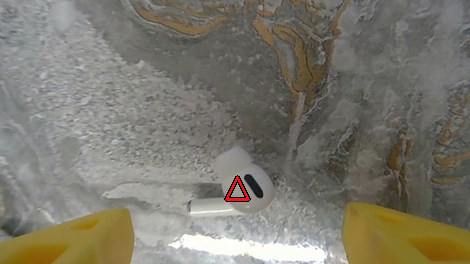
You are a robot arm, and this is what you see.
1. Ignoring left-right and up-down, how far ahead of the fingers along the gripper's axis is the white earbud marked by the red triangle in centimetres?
It's 0.9 centimetres.
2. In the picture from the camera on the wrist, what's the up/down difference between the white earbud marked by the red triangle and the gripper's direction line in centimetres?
Moving 0.5 centimetres up aligns it.
